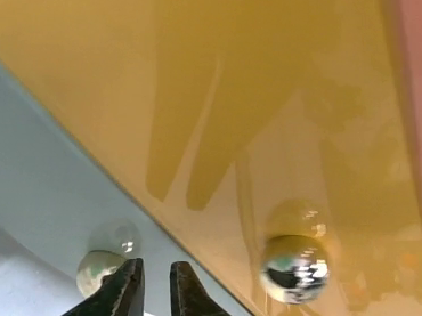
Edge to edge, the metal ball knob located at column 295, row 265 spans 0.8 inches.
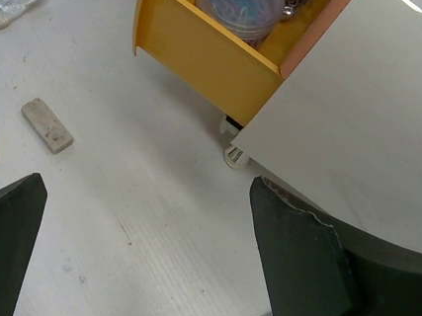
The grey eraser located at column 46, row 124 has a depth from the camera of 13.8 inches.
